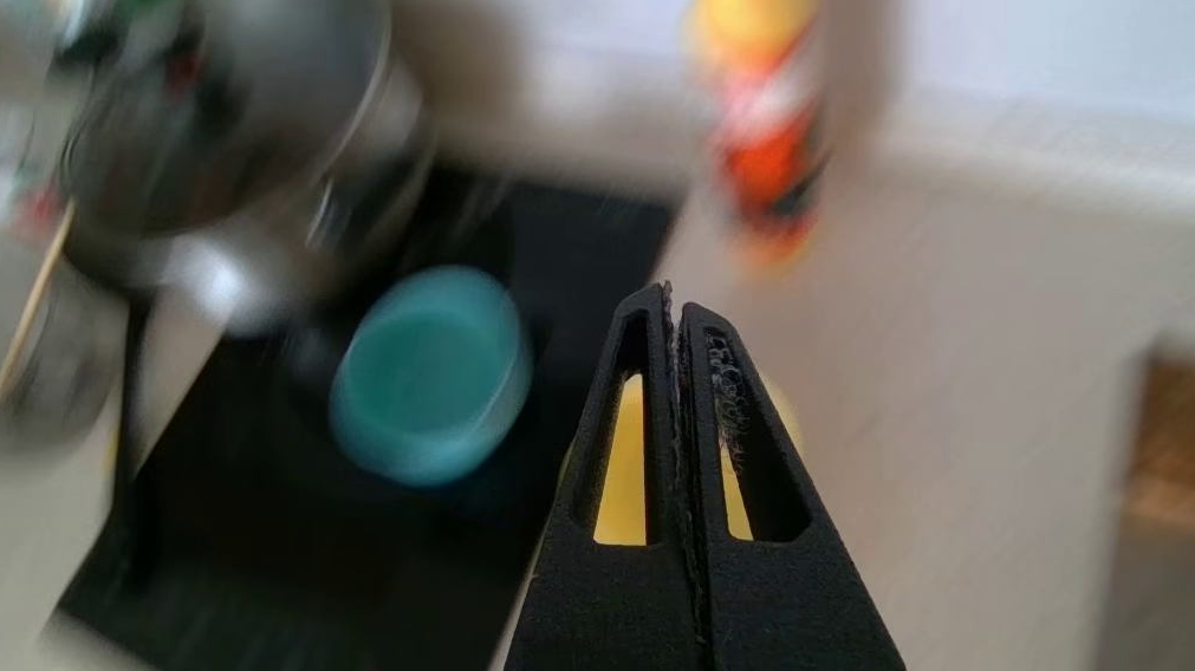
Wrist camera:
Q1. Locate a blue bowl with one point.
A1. (433, 375)

